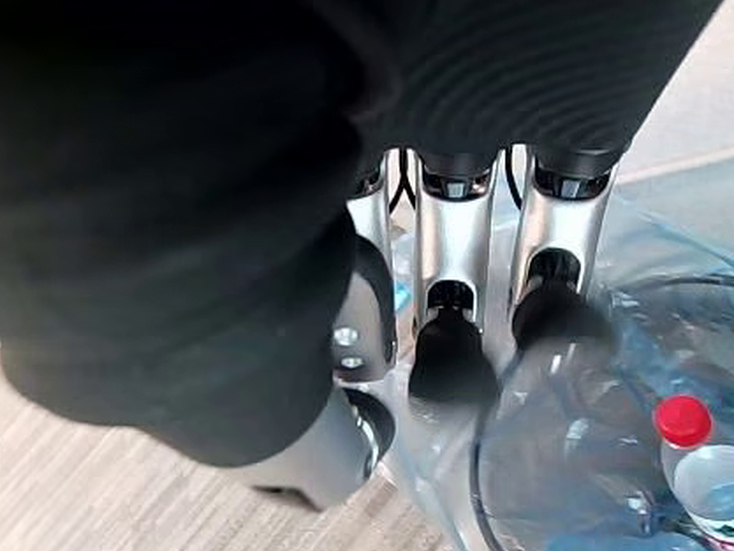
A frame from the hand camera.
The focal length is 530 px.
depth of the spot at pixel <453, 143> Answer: The spot at pixel <453, 143> sits about 3.0 inches away.
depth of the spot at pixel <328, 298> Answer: The spot at pixel <328, 298> sits about 2.6 inches away.
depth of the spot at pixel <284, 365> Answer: The spot at pixel <284, 365> sits about 2.5 inches away.
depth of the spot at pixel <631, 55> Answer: The spot at pixel <631, 55> sits about 2.5 inches away.
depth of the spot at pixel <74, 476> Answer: The spot at pixel <74, 476> sits about 56.9 inches away.
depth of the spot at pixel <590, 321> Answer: The spot at pixel <590, 321> sits about 4.8 inches away.
